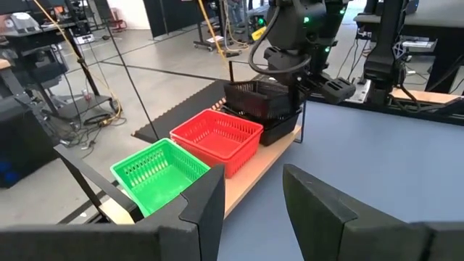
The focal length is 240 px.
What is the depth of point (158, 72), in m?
3.688
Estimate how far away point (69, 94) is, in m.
2.834
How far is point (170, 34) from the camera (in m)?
5.460
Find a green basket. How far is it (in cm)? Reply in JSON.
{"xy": [162, 170], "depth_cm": 45.0}
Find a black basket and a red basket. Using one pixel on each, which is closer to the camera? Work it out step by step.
Black basket: pixel (255, 97), depth ≈ 44.8 cm
Red basket: pixel (218, 136), depth ≈ 52.1 cm
Depths: 44.8 < 52.1
Answer: black basket
